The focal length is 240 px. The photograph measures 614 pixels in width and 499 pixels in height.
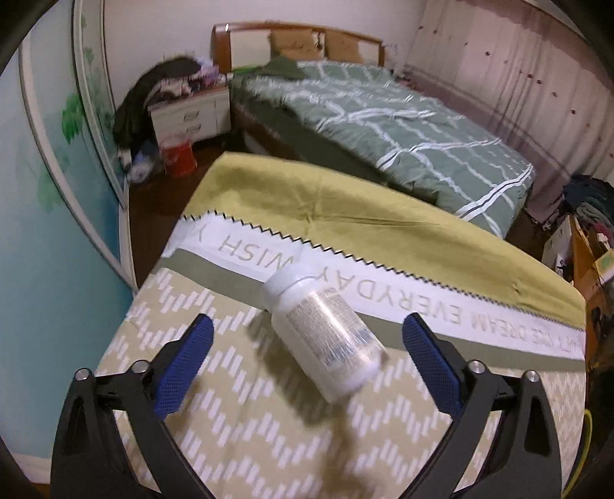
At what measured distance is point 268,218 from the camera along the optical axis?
218 millimetres

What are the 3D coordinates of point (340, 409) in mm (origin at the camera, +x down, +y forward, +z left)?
(102, 128, -23)

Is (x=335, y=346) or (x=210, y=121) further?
(x=210, y=121)

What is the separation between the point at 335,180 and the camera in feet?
0.74

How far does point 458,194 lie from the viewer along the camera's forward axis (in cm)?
58.5

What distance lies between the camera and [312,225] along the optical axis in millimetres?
215

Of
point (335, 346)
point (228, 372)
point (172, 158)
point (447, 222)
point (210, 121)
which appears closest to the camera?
point (335, 346)

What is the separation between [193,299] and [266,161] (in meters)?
0.16

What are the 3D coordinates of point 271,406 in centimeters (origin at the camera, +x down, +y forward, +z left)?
(9.7, 12.6, 2.1)

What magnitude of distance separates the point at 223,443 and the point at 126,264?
1.20m

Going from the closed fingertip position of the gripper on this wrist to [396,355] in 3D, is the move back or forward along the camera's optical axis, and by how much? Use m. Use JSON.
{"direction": "forward", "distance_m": 0.023}

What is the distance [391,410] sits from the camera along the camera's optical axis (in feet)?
0.42

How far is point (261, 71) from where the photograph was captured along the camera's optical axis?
1.29 metres

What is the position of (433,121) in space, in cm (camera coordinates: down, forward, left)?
(-77.8, 108.8, -76.3)

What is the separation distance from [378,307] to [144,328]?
18.3 centimetres

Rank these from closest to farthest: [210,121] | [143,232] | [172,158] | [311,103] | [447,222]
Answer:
1. [447,222]
2. [311,103]
3. [143,232]
4. [172,158]
5. [210,121]

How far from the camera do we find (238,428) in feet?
0.37

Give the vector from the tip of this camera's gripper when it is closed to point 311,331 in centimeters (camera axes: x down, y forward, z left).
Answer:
(0.5, -1.5, -0.4)

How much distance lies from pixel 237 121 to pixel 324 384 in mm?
1767

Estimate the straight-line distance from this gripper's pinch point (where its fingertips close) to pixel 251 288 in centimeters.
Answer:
6.1

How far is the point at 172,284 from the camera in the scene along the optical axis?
0.17m

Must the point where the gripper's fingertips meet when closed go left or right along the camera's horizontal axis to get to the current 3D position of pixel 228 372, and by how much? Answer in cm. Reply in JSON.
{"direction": "left", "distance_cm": 5.0}

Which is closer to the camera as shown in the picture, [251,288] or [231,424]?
[231,424]

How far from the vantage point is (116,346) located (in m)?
0.13

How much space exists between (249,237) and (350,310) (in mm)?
113

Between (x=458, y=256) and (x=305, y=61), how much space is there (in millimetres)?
2010

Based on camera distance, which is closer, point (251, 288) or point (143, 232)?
point (251, 288)
